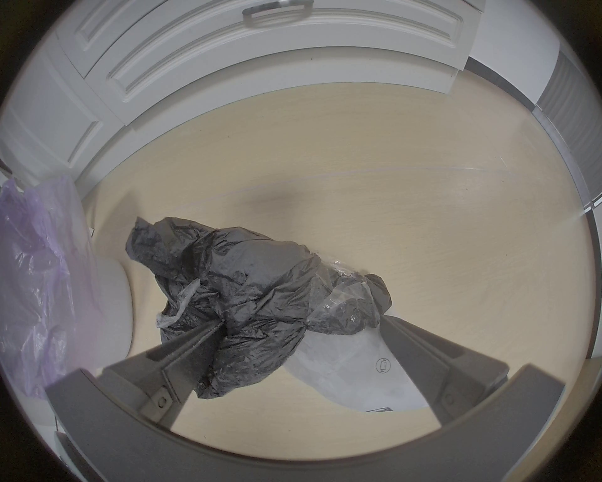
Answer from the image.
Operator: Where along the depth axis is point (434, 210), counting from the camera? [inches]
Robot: The distance from the camera to point (434, 210) is 5.9 inches.
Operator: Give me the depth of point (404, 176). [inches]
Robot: Seen from the camera, point (404, 176) lies at a depth of 6.6 inches.
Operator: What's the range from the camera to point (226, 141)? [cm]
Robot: From the lens, point (226, 141) is about 22.3 centimeters away.
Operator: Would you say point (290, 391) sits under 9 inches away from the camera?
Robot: Yep.
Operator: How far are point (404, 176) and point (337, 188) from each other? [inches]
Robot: The direct distance between point (404, 176) and point (337, 188) works out to 3.4 inches.
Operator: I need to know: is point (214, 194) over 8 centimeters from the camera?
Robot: Yep.
